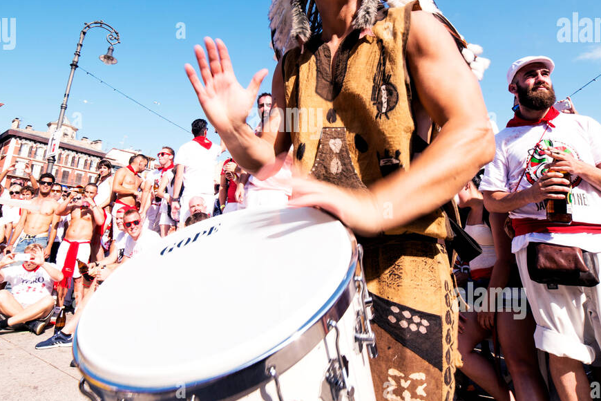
Let me check the distance from the man holding bottle at (582, 235) to the spot at (276, 361). Answer in cm. -> 167.6 centimetres
Is the drum hardware screw at (338, 372) or the white trousers at (600, 321) the nearer one? -> the drum hardware screw
Distance of the white drum at (235, 327) from camera < 32 centimetres? -> no
I need to know which of the man holding bottle at (582, 235) and the man playing drum at (369, 140) is farther from the camera. -> the man holding bottle
What's the camera's distance to the spot at (325, 92) in cm? -> 107.8 centimetres
So how far away from us is the spot at (535, 95) in this picture in cm? -> 230.6 centimetres
Calculate the distance from the white trousers at (600, 321) to the man playing drum at (369, 140). Answer in cm. -> 145.5 centimetres
